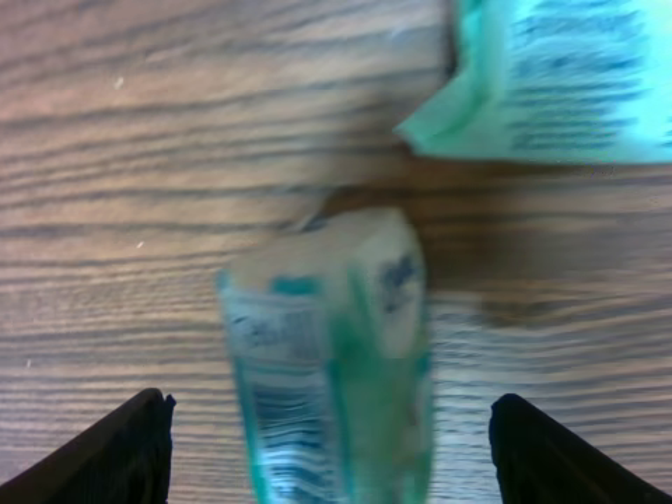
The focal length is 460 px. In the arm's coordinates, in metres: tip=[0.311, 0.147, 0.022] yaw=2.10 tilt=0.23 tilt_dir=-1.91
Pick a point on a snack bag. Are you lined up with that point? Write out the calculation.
Snack bag: pixel (601, 81)
Spot straight below the gripper: (342, 416)
Offset right in the picture: about 0.043 m
Offset up in the picture: about 0.066 m
Picture right, in the arm's axes = (cos(yaw), sin(yaw)) = (cos(2.10), sin(2.10)) = (-0.505, 0.863)
Picture up, in the arm's axes = (-sin(yaw), cos(yaw)) = (-0.863, -0.505)
Move = offset right * picture right + offset up * picture up = 0.043 * (-0.505, 0.863) + 0.066 * (-0.863, -0.505) = (-0.079, 0.004) m
Goal = tip + move = (0.311, 0.147) + (-0.079, 0.004) = (0.232, 0.151) m
Distance to move = sqrt((-0.079)^2 + 0.004^2) = 0.079 m
Lined up (within 0.02 m)? 0.079 >= 0.02, so no
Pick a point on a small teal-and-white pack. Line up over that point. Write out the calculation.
Small teal-and-white pack: pixel (321, 293)
Spot straight below the gripper: (342, 416)
Offset right in the picture: about 0.000 m
Offset up in the picture: about 0.034 m
Picture right, in the arm's axes = (cos(yaw), sin(yaw)) = (cos(2.10), sin(2.10)) = (-0.505, 0.863)
Picture up, in the arm's axes = (-sin(yaw), cos(yaw)) = (-0.863, -0.505)
Move = offset right * picture right + offset up * picture up = 0.000 * (-0.505, 0.863) + 0.034 * (-0.863, -0.505) = (-0.029, -0.017) m
Goal = tip + move = (0.311, 0.147) + (-0.029, -0.017) = (0.282, 0.130) m
Distance to move = sqrt((-0.029)^2 + (-0.017)^2) = 0.034 m
Lined up before moving (within 0.02 m)? 0.034 >= 0.02, so no
